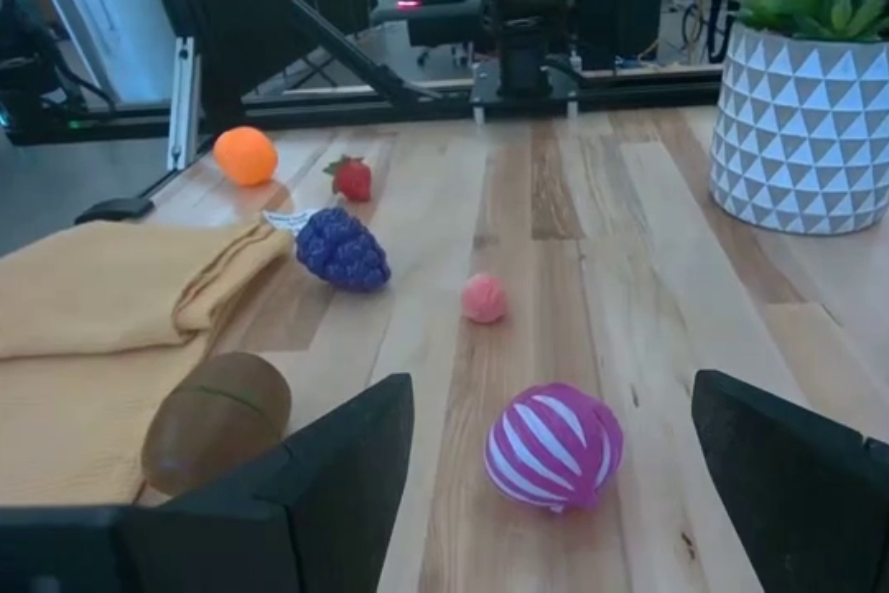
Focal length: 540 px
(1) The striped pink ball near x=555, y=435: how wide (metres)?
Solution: My estimate is 0.046 m.
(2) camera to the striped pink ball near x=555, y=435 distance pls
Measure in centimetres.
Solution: About 19.3 cm.
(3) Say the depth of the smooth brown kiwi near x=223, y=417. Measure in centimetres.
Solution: About 21.7 cm from the camera.
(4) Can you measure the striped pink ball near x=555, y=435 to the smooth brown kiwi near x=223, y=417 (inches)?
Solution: Just about 5.3 in.
